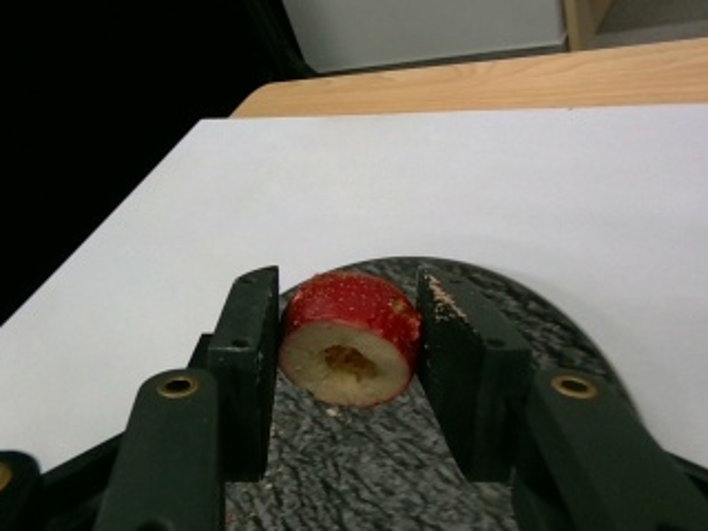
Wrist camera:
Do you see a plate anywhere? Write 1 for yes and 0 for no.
1

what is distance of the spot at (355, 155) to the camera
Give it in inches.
~14.5 in

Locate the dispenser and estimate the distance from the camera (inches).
not in view

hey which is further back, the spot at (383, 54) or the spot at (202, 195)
the spot at (383, 54)

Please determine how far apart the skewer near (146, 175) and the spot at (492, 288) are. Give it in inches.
not in the image

